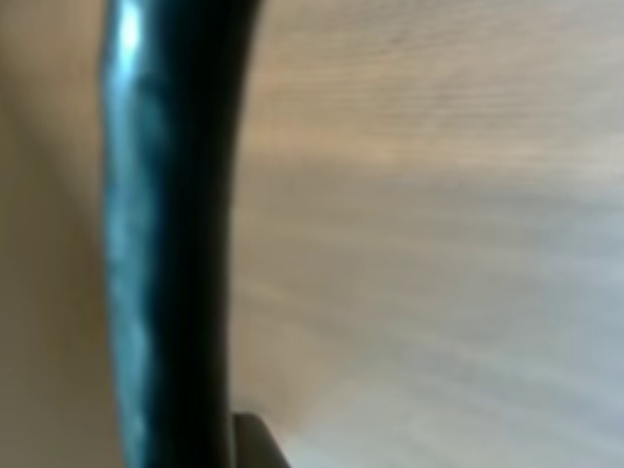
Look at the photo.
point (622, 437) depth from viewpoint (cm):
24.0
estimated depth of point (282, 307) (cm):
40.5
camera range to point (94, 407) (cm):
72.6
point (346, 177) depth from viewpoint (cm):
27.4
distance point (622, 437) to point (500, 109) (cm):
10.5
